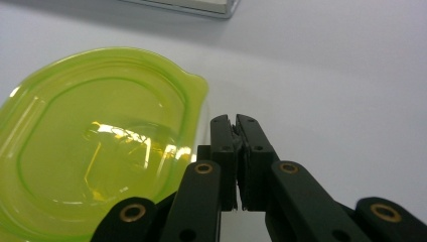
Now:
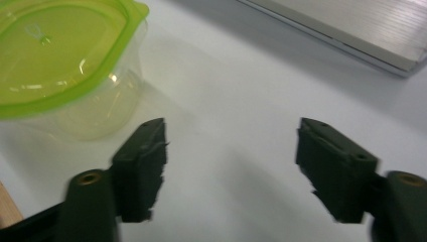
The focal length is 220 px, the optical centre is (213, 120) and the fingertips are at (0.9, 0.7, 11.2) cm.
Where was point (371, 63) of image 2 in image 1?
[203, 15]
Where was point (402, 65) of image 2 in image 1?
[219, 9]
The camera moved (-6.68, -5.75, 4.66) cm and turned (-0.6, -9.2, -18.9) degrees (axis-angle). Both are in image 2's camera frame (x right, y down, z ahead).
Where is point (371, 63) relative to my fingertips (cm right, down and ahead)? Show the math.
Match in image 1: (203, 15)
Lens distortion: small
Without the rotation = (203, 15) rotated by (0.6, 9.2, 18.9) degrees = (274, 19)
Shift in x = 274 - 371 = -97 px
Pixels from centre = 274 - 213 = 61 px
Depth = (focal length * move right - pixels from centre * move ahead) / shift = (220 * (-6.68) - 61 * 4.66) / (-97) = (-1469.6 - 284.26) / (-97) = -1753.86 / (-97) = 18.1 cm
Right of the camera ~ 13.2 cm
Down from the camera ~ -4.8 cm
From the fingertips = (right, down, depth) - fingertips = (13.2, -4.8, 18.1) - (0.9, 0.7, 11.2) = (12.3, -5.5, 6.9) cm
Is that point where the fingertips would close? no
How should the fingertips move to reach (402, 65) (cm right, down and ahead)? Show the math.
Match in image 1: (219, 9)
Lens distortion: small
Without the rotation = (219, 9) rotated by (0.6, 9.2, 18.9) degrees = (292, 17)
Shift in x = 292 - 402 = -110 px
Pixels from centre = 292 - 213 = 79 px
Depth = (focal length * move right - pixels from centre * move ahead) / shift = (220 * (-6.68) - 79 * 4.66) / (-110) = (-1469.6 - 368.14) / (-110) = -1837.74 / (-110) = 16.7 cm
Right of the camera ~ 14.5 cm
Down from the camera ~ -4.3 cm
From the fingertips = (right, down, depth) - fingertips = (14.5, -4.3, 16.7) - (0.9, 0.7, 11.2) = (13.6, -5.0, 5.5) cm
Is that point where the fingertips would close? no
